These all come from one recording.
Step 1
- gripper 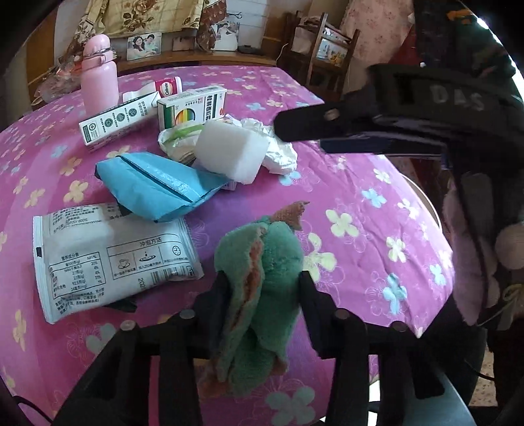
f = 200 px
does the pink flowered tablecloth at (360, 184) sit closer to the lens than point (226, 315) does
no
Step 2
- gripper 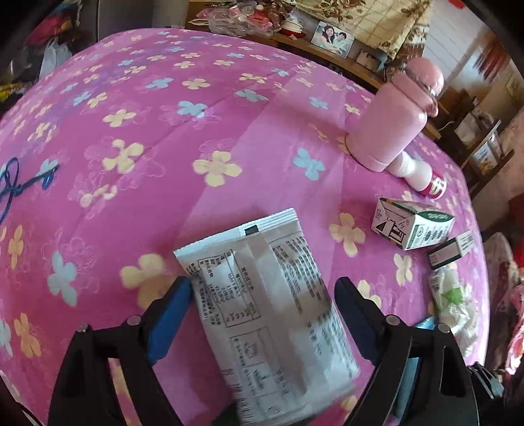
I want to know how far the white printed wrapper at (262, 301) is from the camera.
9.9 cm
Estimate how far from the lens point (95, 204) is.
12.0 cm
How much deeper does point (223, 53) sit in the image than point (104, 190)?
17.9 cm
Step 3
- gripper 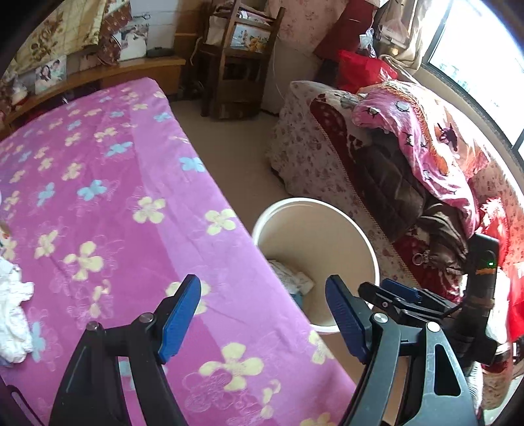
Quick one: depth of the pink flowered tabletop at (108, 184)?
19.7 cm
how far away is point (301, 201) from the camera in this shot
39.5 cm
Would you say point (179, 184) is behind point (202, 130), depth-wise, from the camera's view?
no
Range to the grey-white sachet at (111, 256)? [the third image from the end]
10.3 cm
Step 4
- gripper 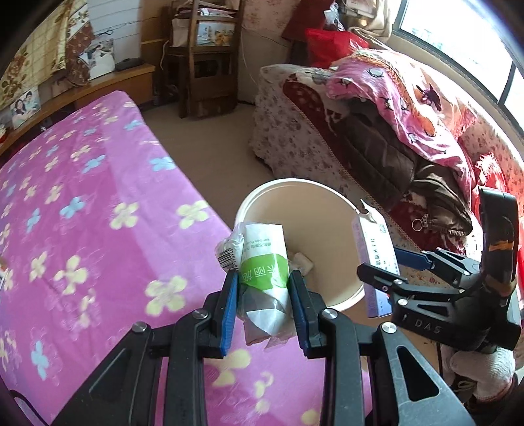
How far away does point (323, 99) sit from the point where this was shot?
51.4 cm
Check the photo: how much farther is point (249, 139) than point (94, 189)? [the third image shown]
96.9 cm
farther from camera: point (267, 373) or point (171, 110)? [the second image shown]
point (171, 110)
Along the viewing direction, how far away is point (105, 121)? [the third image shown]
26.9 cm
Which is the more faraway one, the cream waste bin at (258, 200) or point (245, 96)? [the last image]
point (245, 96)
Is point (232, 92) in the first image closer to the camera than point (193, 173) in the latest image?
yes
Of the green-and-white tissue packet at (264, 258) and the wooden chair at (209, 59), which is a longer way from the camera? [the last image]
the wooden chair
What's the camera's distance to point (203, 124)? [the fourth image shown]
113.7 cm
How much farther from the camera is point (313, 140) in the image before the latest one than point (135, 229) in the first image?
56.5 cm
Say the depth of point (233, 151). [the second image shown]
17.6 cm
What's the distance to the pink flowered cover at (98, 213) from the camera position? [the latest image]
17.9 cm
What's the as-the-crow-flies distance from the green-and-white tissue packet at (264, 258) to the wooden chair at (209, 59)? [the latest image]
141.0 cm
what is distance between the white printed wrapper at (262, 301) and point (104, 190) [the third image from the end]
14.9 cm
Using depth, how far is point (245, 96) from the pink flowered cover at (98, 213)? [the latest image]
149.6 cm
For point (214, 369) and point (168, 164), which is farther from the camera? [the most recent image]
point (168, 164)
